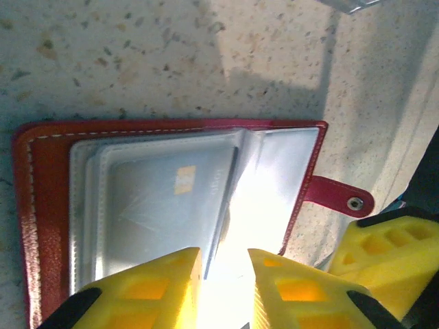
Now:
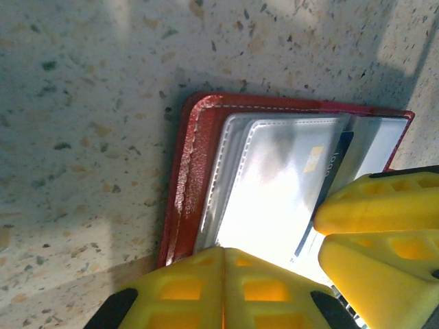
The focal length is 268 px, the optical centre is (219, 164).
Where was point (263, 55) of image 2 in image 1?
[138, 85]
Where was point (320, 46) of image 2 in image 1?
[205, 72]
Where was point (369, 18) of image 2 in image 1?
[257, 43]
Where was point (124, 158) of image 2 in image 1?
out of view
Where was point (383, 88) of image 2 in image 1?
[293, 102]
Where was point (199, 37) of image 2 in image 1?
[56, 75]
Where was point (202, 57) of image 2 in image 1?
[64, 92]
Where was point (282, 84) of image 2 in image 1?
[168, 109]
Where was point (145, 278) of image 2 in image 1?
on the gripper
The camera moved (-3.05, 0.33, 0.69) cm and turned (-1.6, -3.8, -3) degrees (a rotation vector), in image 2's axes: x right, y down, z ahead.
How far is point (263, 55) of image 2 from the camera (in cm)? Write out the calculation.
In image 1: (138, 85)
Lens distortion: small
Without the rotation = (138, 85) rotated by (1.6, 3.8, 3) degrees = (161, 75)
Disparity in x = 161 − 263 = -102 px
Pixels from centre = 161 − 219 = -58 px
Depth = (focal length × move right − pixels from centre × move ahead) ÷ disparity = (268 × (-3.05) − (-58) × 0.69) ÷ (-102) = (-817.4 − (-40.02)) ÷ (-102) = -777.38 ÷ (-102) = 7.6 cm
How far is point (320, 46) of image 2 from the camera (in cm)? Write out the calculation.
In image 1: (205, 72)
Lens distortion: small
Without the rotation = (205, 72) rotated by (1.6, 3.8, 3) degrees = (228, 63)
Disparity in x = 228 − 320 = -92 px
Pixels from centre = 228 − 219 = 9 px
Depth = (focal length × move right − pixels from centre × move ahead) ÷ disparity = (268 × (-3.05) − 9 × 0.69) ÷ (-92) = (-817.4 − 6.21) ÷ (-92) = -823.61 ÷ (-92) = 9.0 cm
